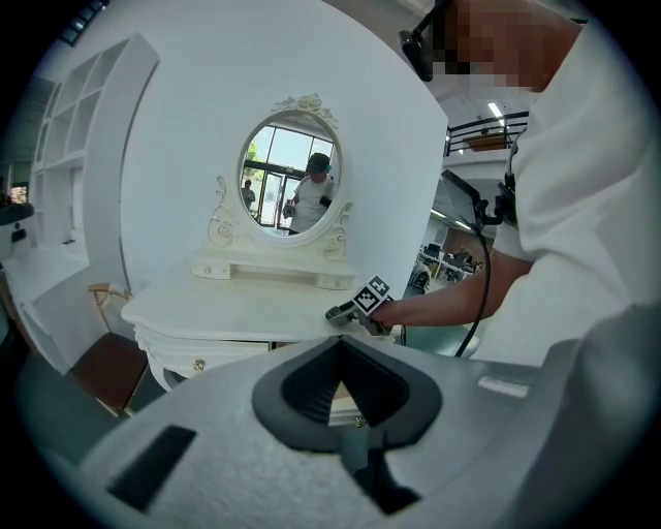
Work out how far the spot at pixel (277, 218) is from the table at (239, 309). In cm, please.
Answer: It comes to 44.0 cm.
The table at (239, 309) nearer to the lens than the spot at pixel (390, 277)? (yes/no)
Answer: Yes.
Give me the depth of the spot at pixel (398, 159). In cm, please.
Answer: The spot at pixel (398, 159) sits about 74.7 cm away.
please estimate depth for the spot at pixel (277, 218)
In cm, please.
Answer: Looks like 69.4 cm.
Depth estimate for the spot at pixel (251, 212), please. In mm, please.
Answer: 644 mm.
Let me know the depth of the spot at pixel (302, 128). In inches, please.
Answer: 22.7 in, roughly.
